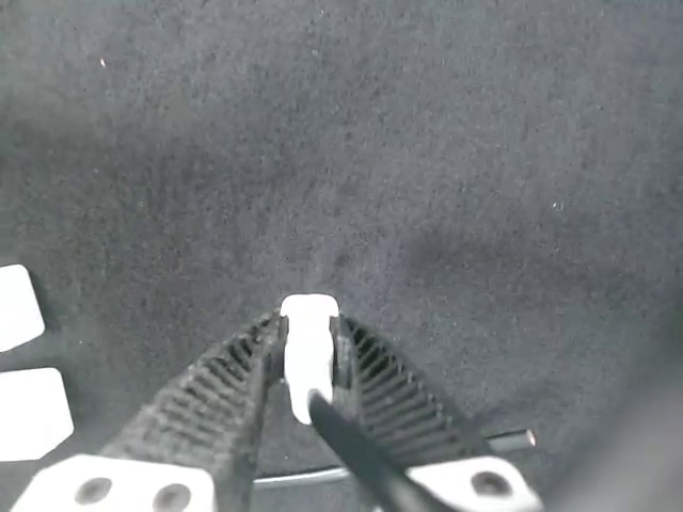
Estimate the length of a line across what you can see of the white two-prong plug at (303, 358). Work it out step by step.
Real span ≈ 1.2 cm
Endpoints: (284, 358), (333, 358)
Span in pixels = 333 - 284 = 49 px
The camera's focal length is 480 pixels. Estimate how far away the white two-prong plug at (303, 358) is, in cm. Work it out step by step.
Depth = focal length * real span / span in pixels = 480 * 1.2 / 49 = 11.8 cm
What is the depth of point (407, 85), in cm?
17.0
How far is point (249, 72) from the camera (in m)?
0.17
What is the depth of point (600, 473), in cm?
19.1
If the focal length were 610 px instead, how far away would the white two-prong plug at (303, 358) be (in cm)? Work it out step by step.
Depth = focal length * real span / span in pixels = 610 * 1.2 / 49 = 14.9 cm
